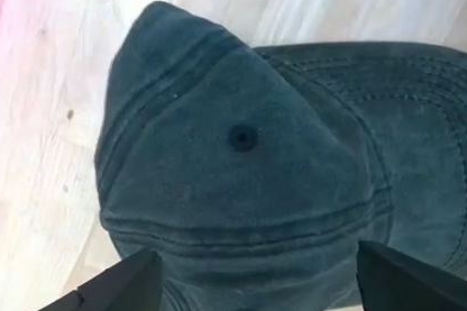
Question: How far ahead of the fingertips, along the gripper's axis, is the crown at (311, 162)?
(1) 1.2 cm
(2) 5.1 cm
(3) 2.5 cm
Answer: (3)

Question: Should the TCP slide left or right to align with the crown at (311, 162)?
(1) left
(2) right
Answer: (2)

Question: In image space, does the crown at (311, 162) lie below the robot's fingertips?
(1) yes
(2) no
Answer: (2)

